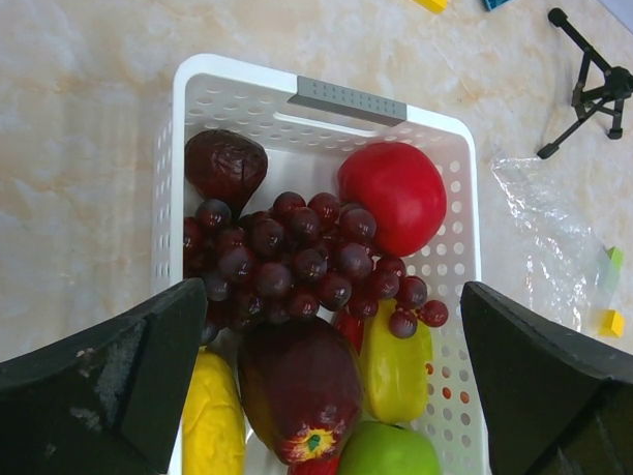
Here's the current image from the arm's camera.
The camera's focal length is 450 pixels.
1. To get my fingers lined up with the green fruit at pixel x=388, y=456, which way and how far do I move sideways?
For the green fruit at pixel x=388, y=456: 3.7 cm right.
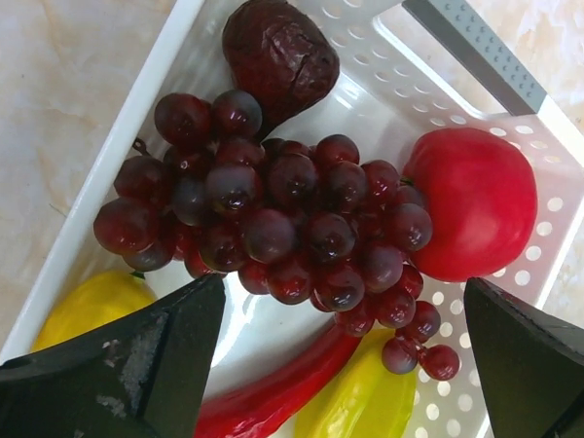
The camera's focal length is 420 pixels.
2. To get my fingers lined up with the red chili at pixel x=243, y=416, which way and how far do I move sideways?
For the red chili at pixel x=243, y=416: 4.7 cm left.
